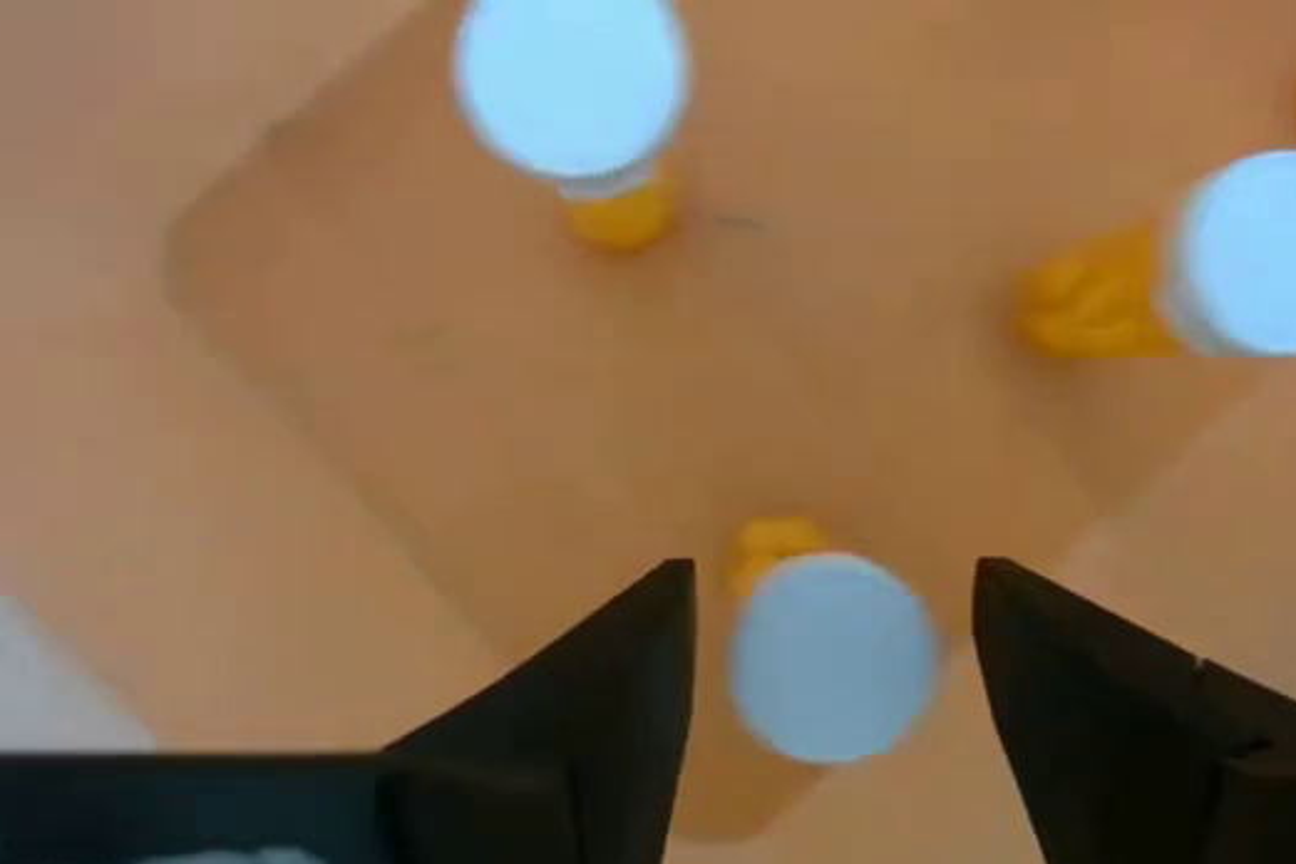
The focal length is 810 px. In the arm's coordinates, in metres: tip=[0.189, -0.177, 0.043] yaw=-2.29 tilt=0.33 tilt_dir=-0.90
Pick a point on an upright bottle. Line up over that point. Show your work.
Upright bottle: at (825, 651)
Spot straight below the gripper: (832, 588)
Error right in the image ≈ -0.003 m
Error up in the image ≈ -0.004 m
Image right, in the arm's axes = (cos(yaw), sin(yaw)) = (cos(-2.29), sin(-2.29)) = (-0.659, -0.752)
Image up, in the arm's axes = (-sin(yaw), cos(yaw)) = (0.752, -0.659)
Move = error right × image right + error up × image up = -0.003 × (-0.659, -0.752) + (-0.004) × (0.752, -0.659) = (-0.001, 0.005) m
Goal = tip + move = (0.189, -0.177) + (-0.001, 0.005) = (0.188, -0.172) m
Length of the move = √((-0.001)² + 0.005²) = 0.005 m
Lined up before the move (within 0.02 m)? 0.005 < 0.02, so yes
